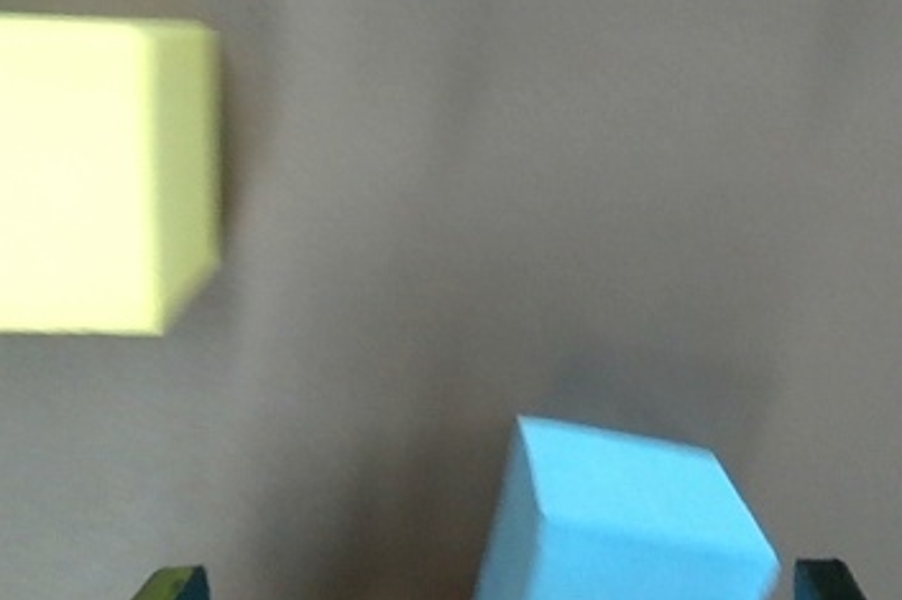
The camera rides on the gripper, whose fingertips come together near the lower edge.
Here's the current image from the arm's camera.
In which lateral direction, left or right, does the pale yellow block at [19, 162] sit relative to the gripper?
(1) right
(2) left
2

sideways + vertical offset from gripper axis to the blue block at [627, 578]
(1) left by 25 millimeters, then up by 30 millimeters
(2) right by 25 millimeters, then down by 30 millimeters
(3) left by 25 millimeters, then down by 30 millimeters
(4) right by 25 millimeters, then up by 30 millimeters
2

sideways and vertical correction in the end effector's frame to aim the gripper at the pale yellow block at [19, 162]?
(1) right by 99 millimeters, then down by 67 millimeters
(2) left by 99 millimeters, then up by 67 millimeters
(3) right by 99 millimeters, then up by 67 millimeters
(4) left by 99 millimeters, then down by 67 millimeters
2

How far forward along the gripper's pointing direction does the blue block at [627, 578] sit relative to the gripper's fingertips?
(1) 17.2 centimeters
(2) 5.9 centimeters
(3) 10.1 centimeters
2

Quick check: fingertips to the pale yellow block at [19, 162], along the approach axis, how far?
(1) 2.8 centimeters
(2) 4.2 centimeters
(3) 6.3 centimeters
2

